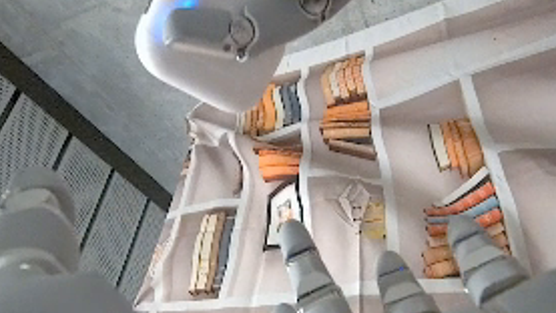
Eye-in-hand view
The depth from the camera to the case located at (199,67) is 18.3 cm.
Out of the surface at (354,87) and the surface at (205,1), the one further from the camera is the surface at (354,87).
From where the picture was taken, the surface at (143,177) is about 175.8 cm away.
